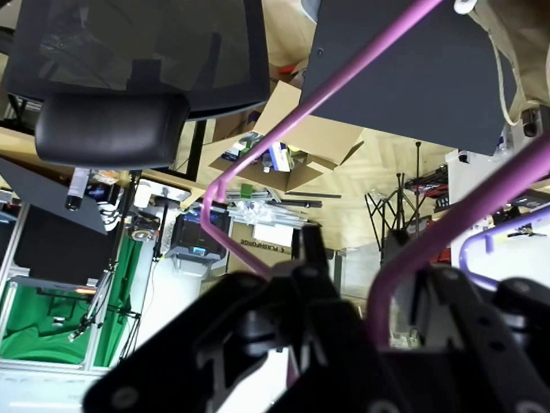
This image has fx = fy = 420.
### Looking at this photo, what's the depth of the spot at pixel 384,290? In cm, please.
Around 12.1 cm

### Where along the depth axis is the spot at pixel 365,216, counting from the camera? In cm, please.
Around 417.4 cm

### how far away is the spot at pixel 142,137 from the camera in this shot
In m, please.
Around 0.735 m

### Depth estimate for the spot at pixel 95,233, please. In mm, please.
Around 2738 mm

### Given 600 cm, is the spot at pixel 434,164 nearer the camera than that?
Yes

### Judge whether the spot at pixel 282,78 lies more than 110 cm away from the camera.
Yes

